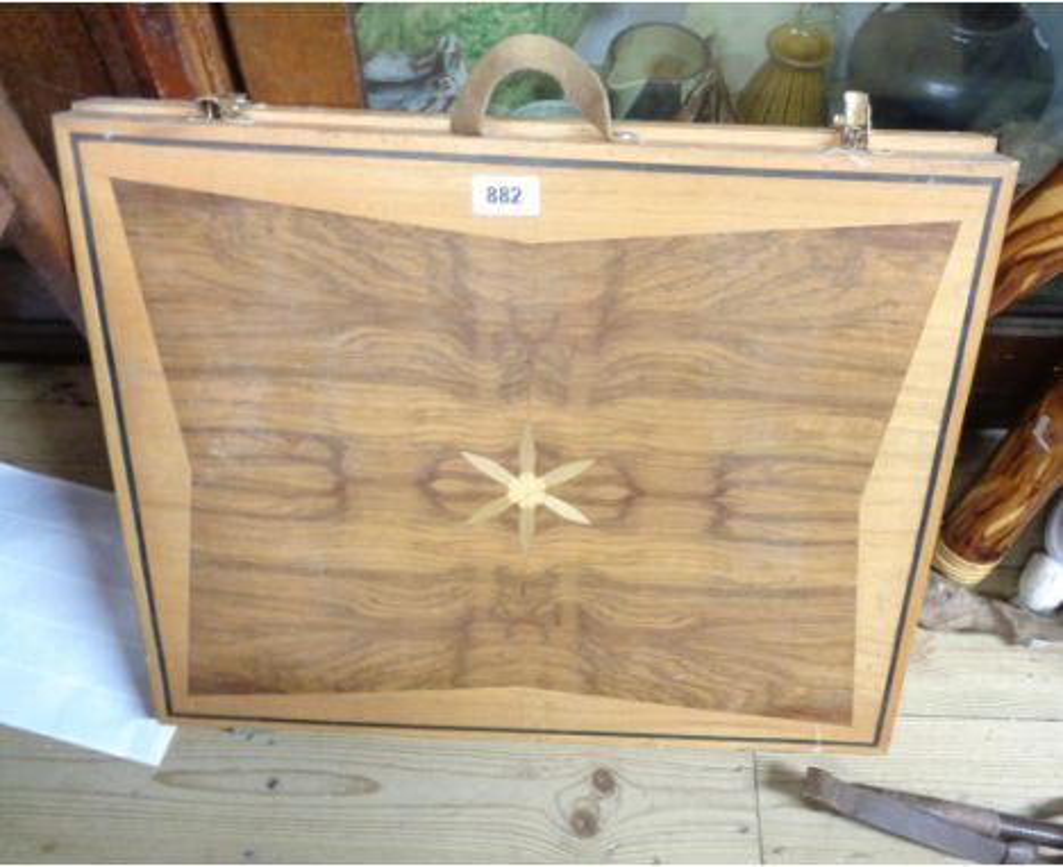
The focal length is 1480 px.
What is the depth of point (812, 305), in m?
0.802
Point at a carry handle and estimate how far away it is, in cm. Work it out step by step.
Pixel: (537, 62)
Endpoints: (466, 85), (600, 80)
Apparent span = √((600 − 466)² + (85 − 80)²) = 134 px
Real span ≈ 6.9 cm
Distance from the camera = focal length × real span ÷ apparent span = 1480 × 6.9 ÷ 134 = 76.2 cm
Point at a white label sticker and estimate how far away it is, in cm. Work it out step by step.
Pixel: (505, 196)
Endpoints: (473, 194), (537, 196)
Apparent span = √((537 − 473)² + (196 − 194)²) = 64 px
Real span ≈ 3.4 cm
Distance from the camera = focal length × real span ÷ apparent span = 1480 × 3.4 ÷ 64 = 78.6 cm
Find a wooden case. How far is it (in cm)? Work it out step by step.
Pixel: (528, 414)
Endpoints: (98, 386), (950, 441)
Apparent span = √((950 − 98)² + (441 − 386)²) = 854 px
Real span ≈ 48.3 cm
Distance from the camera = focal length × real span ÷ apparent span = 1480 × 48.3 ÷ 854 = 83.7 cm
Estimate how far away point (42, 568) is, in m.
1.055
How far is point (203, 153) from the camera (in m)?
0.781
